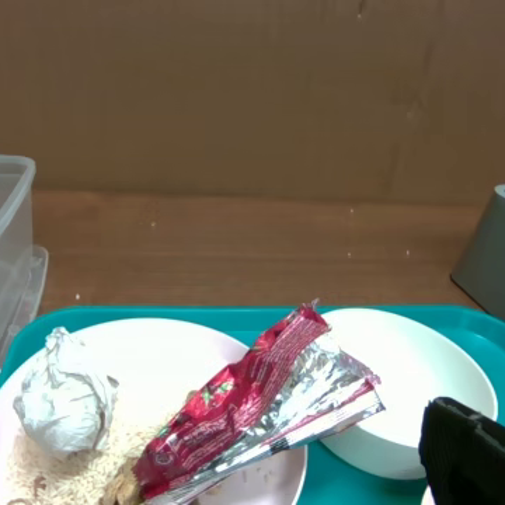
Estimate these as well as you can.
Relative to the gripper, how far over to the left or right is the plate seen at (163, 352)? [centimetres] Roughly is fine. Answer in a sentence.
To be in line with the plate seen at (163, 352), the fingertips should slide 3 cm left.
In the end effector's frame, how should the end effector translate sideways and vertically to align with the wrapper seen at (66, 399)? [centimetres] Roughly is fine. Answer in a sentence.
To center the wrapper seen at (66, 399) on the tool axis, the gripper moves 7 cm left and 10 cm down.
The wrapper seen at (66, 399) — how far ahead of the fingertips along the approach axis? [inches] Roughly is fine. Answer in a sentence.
Depth-wise, along the approach, the wrapper seen at (66, 399) lies in front of the fingers by 4 in.
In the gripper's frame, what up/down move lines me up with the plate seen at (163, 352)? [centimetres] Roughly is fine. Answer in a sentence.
The up/down offset of the plate seen at (163, 352) from the tool axis, in the gripper's frame, is 14 cm down.
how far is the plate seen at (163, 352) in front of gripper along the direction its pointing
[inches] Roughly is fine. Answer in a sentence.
Depth-wise, along the approach, the plate seen at (163, 352) lies in front of the fingers by 8 in.
